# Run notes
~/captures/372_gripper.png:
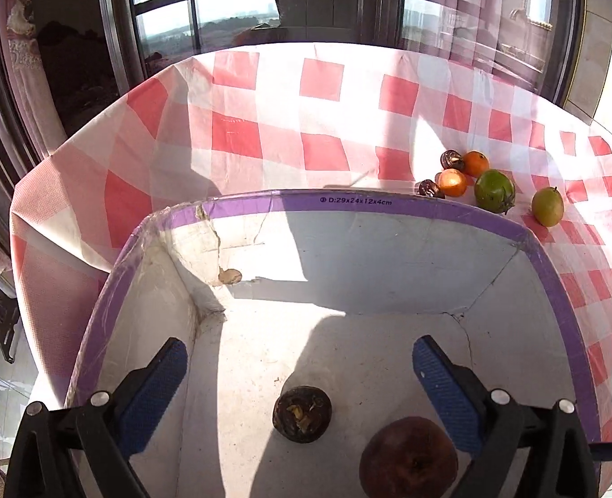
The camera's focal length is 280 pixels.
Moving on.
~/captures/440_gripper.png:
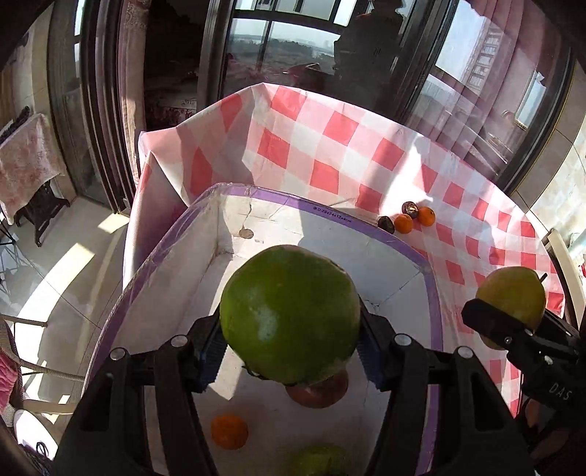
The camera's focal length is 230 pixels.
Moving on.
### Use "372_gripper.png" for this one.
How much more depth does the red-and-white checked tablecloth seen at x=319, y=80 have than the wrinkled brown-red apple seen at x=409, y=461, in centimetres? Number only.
20.4

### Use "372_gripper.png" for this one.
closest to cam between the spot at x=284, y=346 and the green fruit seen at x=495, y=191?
spot at x=284, y=346

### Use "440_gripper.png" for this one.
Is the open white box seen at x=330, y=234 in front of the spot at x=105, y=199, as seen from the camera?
Yep

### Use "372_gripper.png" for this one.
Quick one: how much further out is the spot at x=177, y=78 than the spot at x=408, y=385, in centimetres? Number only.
3.3

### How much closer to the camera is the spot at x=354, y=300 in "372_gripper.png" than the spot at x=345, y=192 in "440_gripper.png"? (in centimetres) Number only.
17.4

